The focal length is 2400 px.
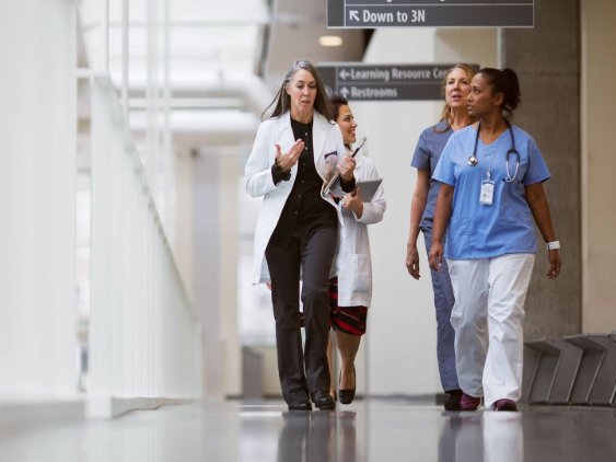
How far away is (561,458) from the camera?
4.67 metres

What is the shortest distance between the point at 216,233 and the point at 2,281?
4221 centimetres

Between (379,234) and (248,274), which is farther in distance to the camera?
(248,274)

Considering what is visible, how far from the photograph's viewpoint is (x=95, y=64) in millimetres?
12209

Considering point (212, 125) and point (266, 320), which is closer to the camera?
point (212, 125)

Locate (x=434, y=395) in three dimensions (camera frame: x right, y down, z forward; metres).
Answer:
(1.12, 1.46, 21.27)

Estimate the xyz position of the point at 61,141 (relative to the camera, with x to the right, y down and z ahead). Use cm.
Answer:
(-77, -28, 755)

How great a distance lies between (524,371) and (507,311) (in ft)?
28.6

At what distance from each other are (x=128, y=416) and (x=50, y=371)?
2792 millimetres

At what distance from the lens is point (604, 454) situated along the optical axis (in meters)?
4.86

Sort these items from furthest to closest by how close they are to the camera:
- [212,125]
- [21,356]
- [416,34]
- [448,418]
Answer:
[212,125] → [416,34] → [448,418] → [21,356]

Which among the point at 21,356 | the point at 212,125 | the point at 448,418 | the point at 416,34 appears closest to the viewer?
the point at 21,356

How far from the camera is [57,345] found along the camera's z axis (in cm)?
747

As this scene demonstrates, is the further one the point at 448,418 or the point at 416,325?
the point at 416,325

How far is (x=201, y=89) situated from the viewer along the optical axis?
109 ft

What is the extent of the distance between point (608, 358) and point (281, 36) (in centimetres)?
1201

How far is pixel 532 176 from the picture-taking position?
11376mm

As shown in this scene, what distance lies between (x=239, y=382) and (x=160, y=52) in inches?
528

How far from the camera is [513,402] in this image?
10765 mm

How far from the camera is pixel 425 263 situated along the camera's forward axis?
22.5m

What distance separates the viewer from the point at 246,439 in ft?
20.0

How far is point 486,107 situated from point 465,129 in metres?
0.15

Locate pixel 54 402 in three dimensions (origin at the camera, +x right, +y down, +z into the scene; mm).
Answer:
(-743, 501, 7034)
